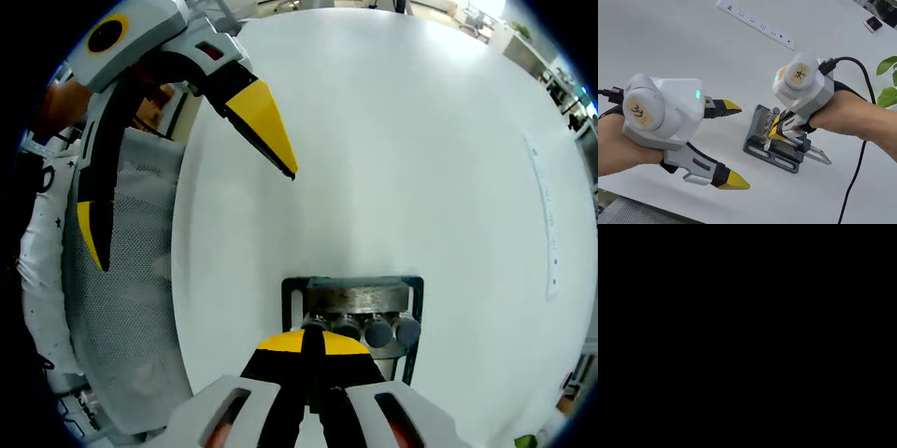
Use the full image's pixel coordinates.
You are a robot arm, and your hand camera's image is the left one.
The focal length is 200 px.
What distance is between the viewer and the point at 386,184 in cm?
18.7

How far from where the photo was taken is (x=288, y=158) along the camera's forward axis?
0.083 meters

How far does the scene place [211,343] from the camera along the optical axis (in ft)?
0.649

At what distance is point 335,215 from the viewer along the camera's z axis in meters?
0.191

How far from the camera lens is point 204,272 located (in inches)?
8.14

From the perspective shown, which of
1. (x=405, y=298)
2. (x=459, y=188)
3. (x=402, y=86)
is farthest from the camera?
(x=402, y=86)

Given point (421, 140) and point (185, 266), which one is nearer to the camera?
point (421, 140)

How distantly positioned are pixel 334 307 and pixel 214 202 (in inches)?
6.95

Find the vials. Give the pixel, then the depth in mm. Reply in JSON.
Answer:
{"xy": [348, 328], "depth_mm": 120}

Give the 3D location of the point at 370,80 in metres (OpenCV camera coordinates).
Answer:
(0.085, -0.220, 0.202)

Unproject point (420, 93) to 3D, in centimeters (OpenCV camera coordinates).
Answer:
(15.5, -20.3, 19.1)

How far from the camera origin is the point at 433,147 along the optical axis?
0.600 ft

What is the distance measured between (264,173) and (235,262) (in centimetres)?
10.2

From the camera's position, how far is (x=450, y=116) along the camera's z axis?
182 millimetres

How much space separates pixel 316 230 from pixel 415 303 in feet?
0.408

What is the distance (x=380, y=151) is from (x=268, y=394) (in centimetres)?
22.3

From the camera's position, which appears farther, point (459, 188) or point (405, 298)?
point (459, 188)

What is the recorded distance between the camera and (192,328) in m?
0.203
